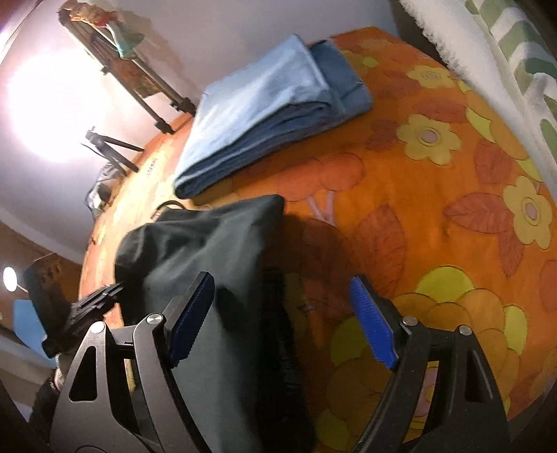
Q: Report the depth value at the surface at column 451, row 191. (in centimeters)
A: Approx. 13.0 cm
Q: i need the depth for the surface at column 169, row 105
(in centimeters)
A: Approx. 45.5 cm
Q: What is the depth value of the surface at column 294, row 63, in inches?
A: Approx. 8.1 in
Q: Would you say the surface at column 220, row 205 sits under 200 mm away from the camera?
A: No
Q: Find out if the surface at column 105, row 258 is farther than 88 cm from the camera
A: No
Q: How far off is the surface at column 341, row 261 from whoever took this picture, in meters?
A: Approx. 0.153 m
